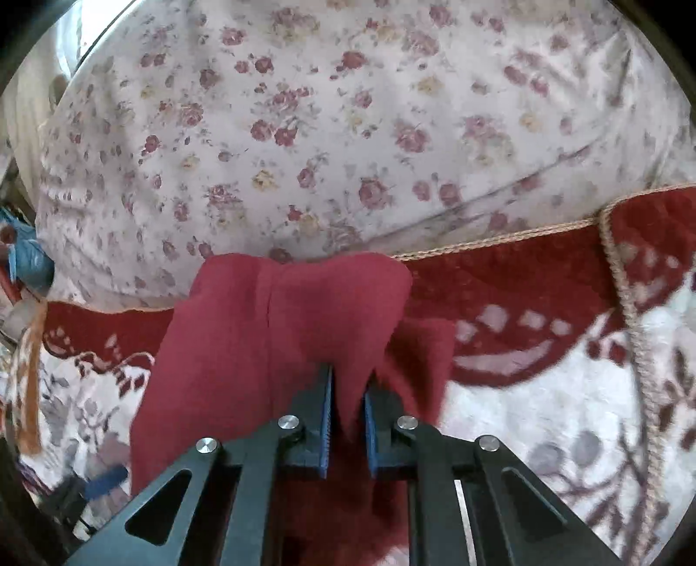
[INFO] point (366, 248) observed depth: 24.5 cm
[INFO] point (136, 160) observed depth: 23.7 cm
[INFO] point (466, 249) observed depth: 22.6 cm
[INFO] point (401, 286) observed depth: 14.7 cm
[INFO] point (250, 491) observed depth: 4.8 cm
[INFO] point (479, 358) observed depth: 16.4 cm
